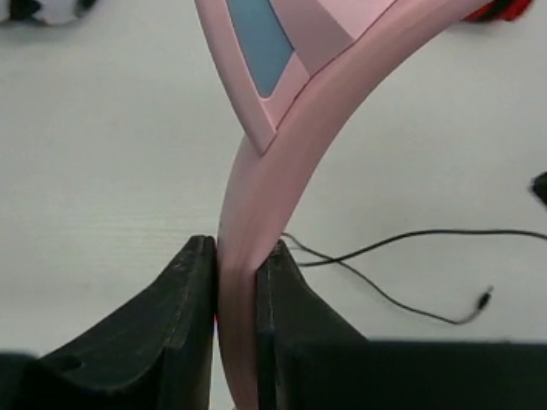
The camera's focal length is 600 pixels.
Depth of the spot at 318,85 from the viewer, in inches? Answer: ~4.0 inches
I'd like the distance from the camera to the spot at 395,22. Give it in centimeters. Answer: ~9.7 centimeters
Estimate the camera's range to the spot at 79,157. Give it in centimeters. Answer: ~50.6 centimeters
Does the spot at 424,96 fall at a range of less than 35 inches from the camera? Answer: Yes
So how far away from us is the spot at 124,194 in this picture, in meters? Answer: ~0.514 meters
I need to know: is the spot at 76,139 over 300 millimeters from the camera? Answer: Yes
